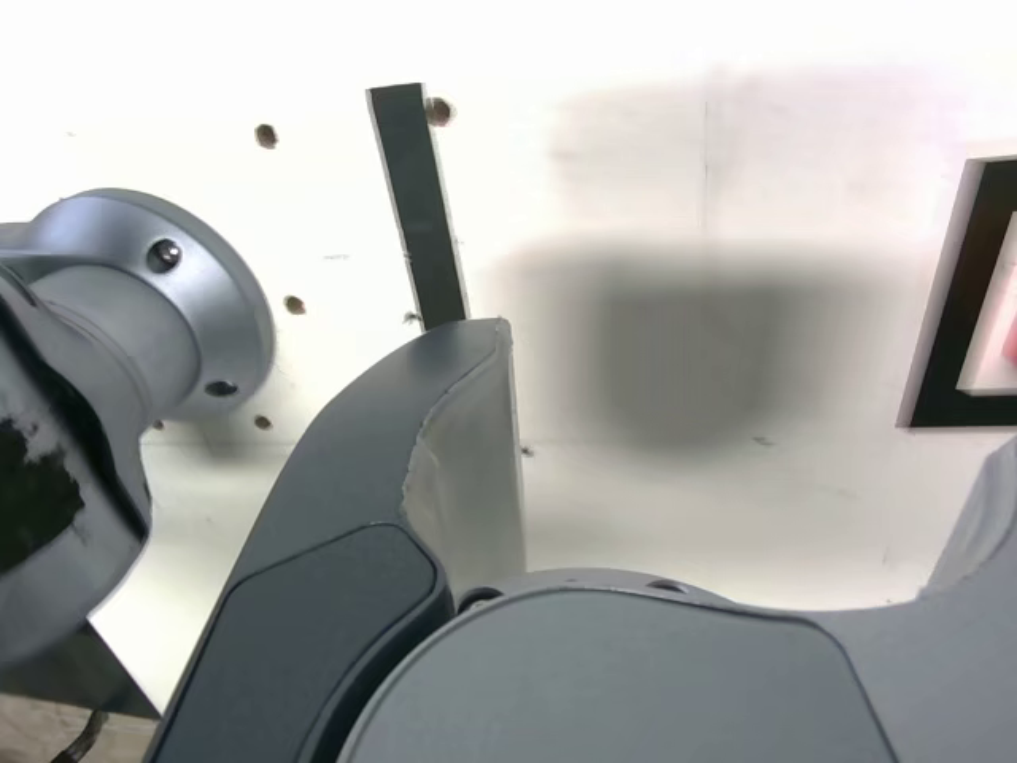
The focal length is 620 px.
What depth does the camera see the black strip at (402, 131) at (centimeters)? 21.3 cm
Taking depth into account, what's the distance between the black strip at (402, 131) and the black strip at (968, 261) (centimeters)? 19.9 cm
